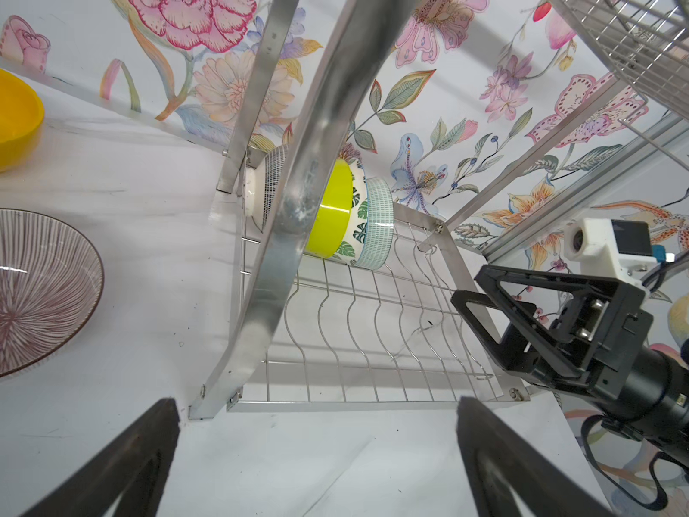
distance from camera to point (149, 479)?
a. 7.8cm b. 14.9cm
a
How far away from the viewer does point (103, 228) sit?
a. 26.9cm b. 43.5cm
a
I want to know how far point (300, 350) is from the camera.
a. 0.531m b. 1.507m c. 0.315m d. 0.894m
c
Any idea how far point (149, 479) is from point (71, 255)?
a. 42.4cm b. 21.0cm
b
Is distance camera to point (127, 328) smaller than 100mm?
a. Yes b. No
b
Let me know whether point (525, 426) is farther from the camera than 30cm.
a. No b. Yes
b
